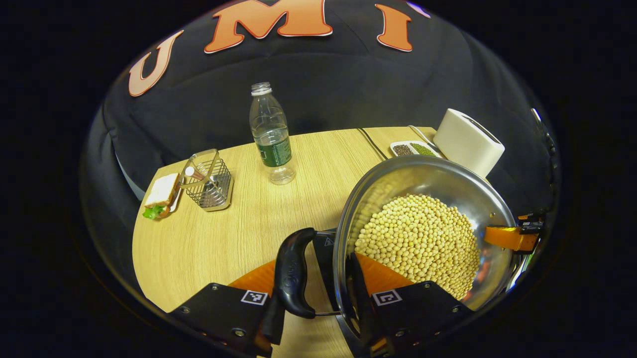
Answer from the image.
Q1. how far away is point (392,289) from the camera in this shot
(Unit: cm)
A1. approx. 6.6 centimeters

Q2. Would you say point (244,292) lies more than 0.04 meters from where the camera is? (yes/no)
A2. yes

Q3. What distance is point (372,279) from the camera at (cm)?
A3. approx. 8.7 centimeters

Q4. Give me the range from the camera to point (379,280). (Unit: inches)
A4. approx. 3.3 inches

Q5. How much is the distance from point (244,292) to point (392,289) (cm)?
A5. approx. 8.9 centimeters

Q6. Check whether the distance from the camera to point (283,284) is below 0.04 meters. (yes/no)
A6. no

